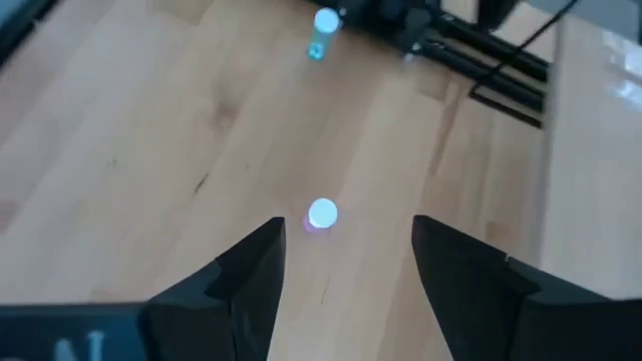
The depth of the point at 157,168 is 13.4 in.
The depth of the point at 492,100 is 17.9 in.
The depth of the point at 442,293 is 3.4 in.
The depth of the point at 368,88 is 16.6 in.
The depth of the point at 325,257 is 13.8 in.
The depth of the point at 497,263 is 2.8 in.
